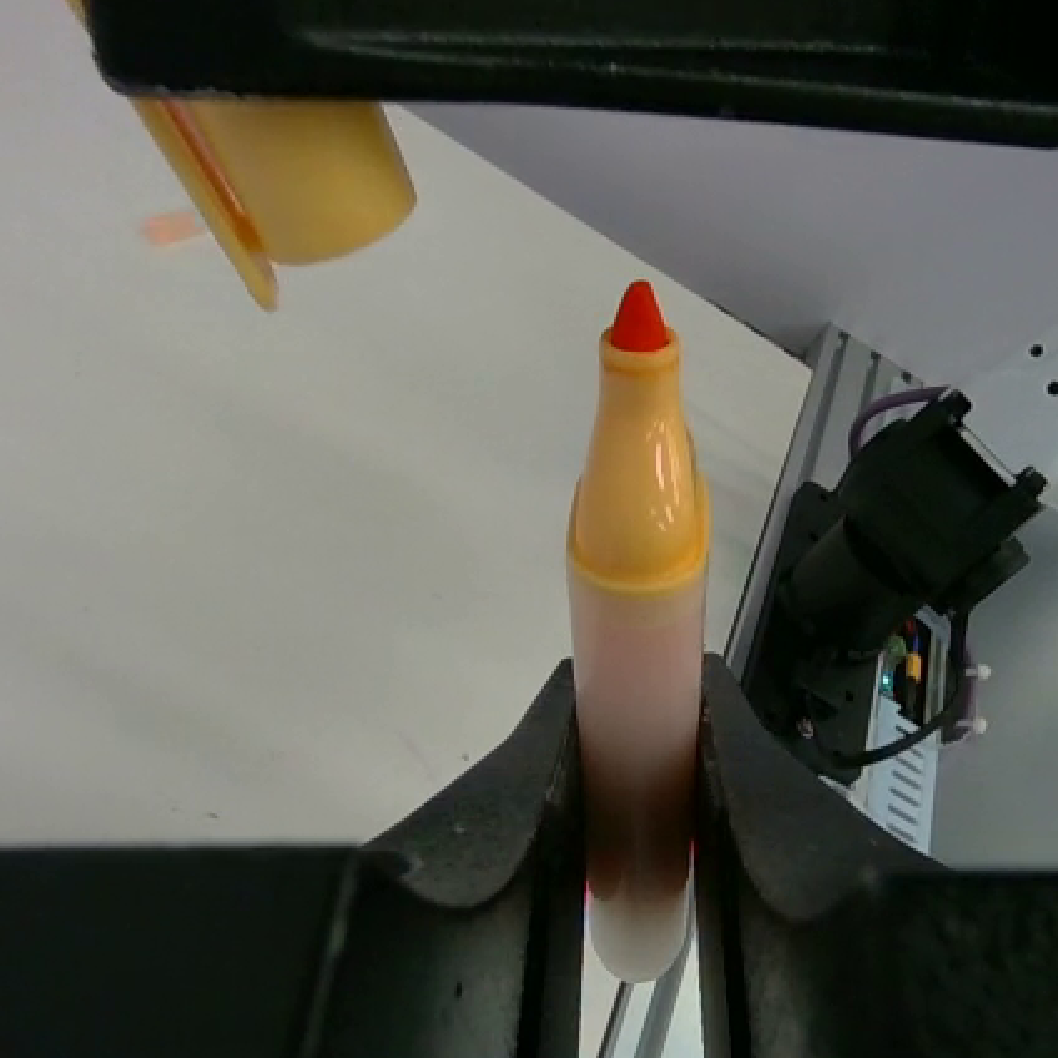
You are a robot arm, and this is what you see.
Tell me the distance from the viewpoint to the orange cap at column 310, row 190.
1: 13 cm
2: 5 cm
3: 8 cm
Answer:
3
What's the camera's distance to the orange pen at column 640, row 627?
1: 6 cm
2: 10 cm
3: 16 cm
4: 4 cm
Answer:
2
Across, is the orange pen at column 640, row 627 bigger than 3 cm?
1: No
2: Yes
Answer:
1
